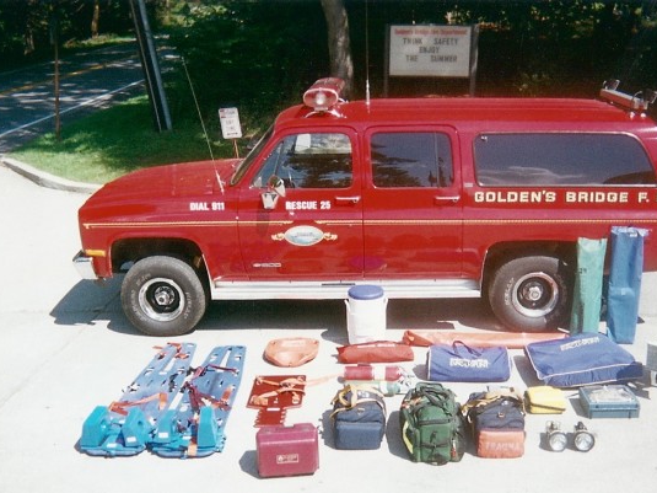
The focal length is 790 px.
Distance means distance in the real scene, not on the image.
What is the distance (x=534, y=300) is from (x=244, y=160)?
3.22 meters

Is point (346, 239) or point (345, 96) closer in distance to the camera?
point (346, 239)

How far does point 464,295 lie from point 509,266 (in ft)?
1.71

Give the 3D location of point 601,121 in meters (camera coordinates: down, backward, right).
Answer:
(-1.19, -7.46, 2.60)

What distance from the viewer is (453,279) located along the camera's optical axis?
7.76 metres

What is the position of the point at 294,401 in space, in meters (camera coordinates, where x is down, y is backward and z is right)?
(1.31, -6.66, -0.29)

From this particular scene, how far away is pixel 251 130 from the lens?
17.3 m

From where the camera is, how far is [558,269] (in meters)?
7.67

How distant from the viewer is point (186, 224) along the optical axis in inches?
301

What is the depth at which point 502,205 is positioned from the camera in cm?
751

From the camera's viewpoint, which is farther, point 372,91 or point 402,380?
point 372,91

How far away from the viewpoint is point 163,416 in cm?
624

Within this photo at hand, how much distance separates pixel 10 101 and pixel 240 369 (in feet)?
65.0

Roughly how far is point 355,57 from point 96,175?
6.91 meters

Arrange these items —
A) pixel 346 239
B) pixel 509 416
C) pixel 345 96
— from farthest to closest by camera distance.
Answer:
pixel 345 96 > pixel 346 239 > pixel 509 416

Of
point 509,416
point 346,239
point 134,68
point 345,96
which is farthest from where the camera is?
point 134,68

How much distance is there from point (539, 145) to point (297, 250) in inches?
99.3

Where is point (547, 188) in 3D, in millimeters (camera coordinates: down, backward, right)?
(-549, -7468, 2081)

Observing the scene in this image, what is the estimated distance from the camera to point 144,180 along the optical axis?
841cm

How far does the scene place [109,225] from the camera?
7.72 meters

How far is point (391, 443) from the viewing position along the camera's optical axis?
19.9ft

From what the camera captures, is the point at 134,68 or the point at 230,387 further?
the point at 134,68

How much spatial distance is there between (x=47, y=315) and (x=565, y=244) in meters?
5.55
